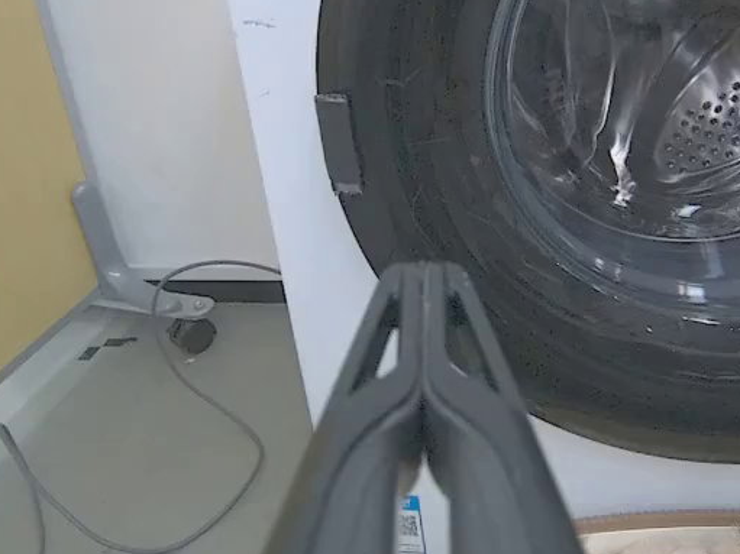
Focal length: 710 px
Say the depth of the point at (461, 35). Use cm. Approximately 40.5 cm.
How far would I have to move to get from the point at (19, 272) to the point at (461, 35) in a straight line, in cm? Approximately 84.1 cm.
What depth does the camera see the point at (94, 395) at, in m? Approximately 1.078 m.
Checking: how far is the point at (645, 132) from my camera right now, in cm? Approximately 46.6 cm.
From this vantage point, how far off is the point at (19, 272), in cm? Approximately 103.6 cm.
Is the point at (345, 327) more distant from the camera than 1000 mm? No.
